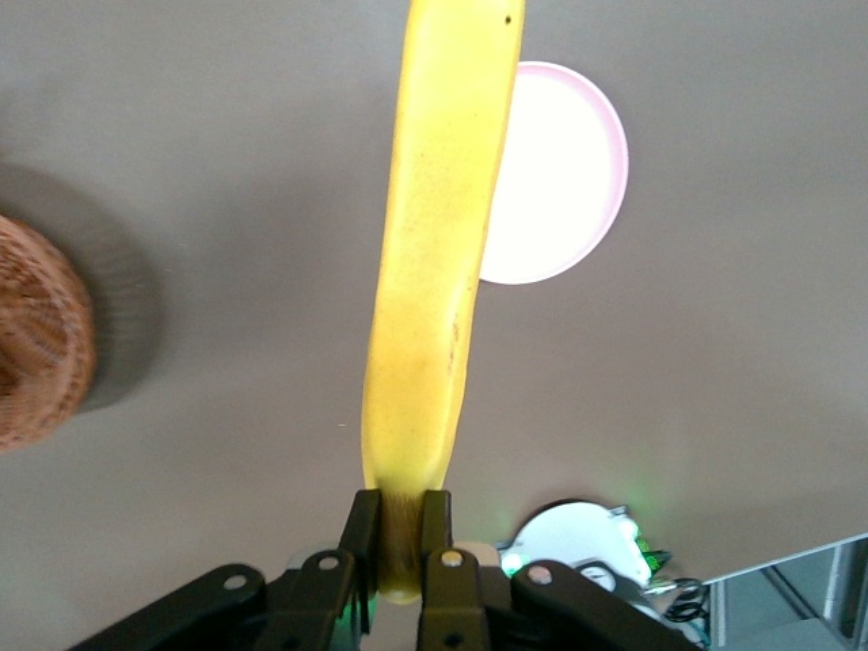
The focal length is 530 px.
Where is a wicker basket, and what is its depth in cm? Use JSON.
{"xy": [46, 319], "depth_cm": 46.9}
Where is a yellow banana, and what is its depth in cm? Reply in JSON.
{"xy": [463, 44], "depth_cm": 14.1}
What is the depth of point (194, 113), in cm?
43.7
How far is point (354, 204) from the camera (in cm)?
48.6
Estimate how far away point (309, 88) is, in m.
0.442
